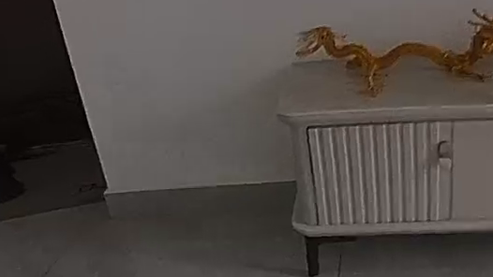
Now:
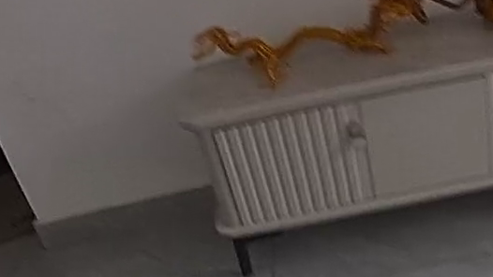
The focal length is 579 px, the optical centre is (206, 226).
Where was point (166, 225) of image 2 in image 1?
[236, 215]
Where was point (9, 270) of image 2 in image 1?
[71, 234]
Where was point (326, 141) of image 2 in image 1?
[415, 156]
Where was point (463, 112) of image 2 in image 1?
out of view
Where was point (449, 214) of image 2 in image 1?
out of view
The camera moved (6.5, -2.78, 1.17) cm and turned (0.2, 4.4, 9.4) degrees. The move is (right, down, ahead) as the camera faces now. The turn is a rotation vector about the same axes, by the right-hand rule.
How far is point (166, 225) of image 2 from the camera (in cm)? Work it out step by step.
Match in image 1: (236, 215)
Lens distortion: small
Corrected for the turn = (236, 215) rotated by (-0.2, -4.4, -9.4) degrees = (190, 216)
Shift in x = 190 - 166 = 24 px
Pixels from centre = 190 - 206 = -16 px
Depth = (focal length · move right - pixels from centre · move ahead) / shift = (579 · 6.5 - (-16) · 1.17) / 24 = (3763.5 - (-18.72)) / 24 = 3782.22 / 24 = 157.6 cm
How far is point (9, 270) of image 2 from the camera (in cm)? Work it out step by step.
Match in image 1: (71, 234)
Lens distortion: too large to triangulate
Depth by eye ≈ 167.4 cm
